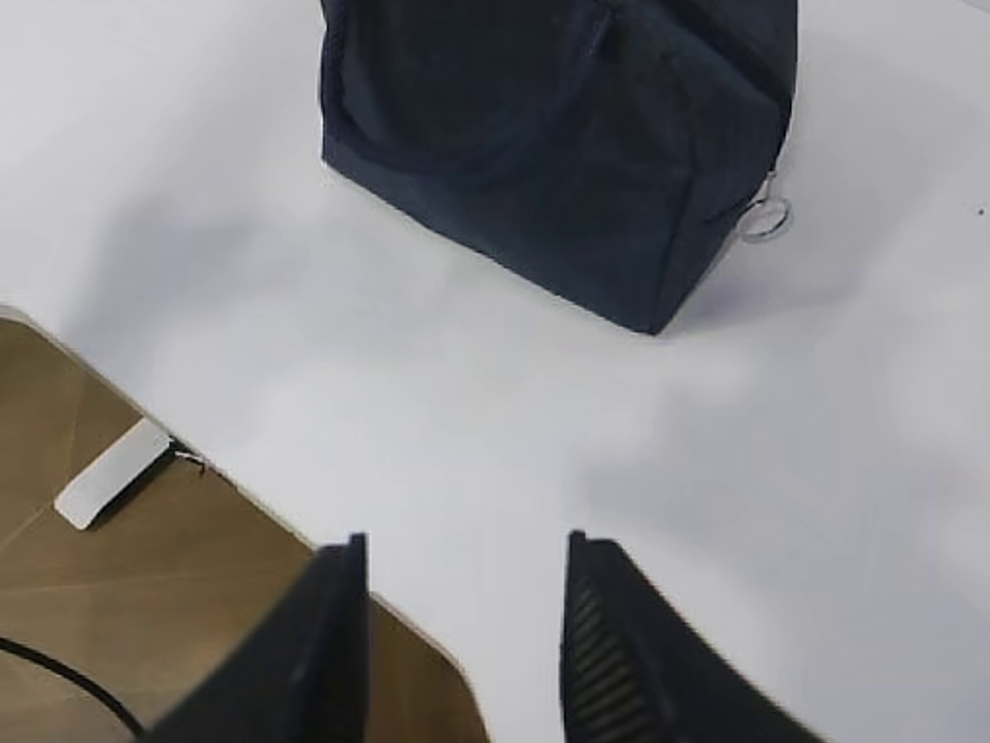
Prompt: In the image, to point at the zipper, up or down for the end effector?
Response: Up, in the camera frame.

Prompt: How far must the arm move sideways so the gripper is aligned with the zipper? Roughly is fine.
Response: Should be 13 centimeters right.

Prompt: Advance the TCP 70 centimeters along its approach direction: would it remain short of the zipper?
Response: No

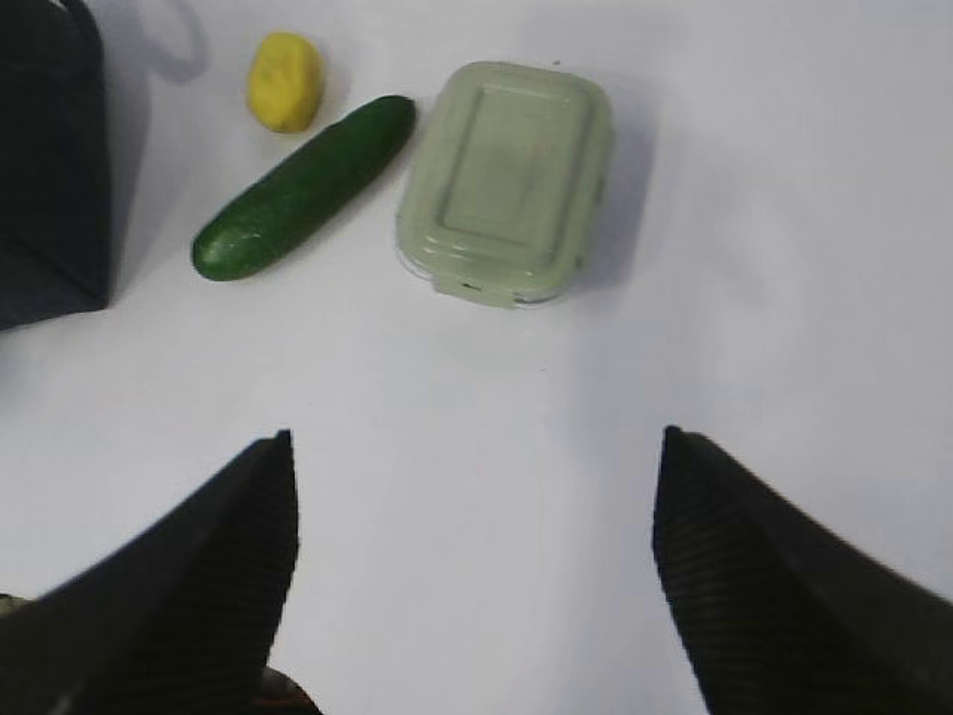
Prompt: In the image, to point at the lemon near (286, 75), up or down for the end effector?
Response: Up, in the camera frame.

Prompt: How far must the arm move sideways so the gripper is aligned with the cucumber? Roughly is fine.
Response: Should be 9 centimeters left.

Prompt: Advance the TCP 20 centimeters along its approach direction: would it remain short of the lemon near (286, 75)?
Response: Yes

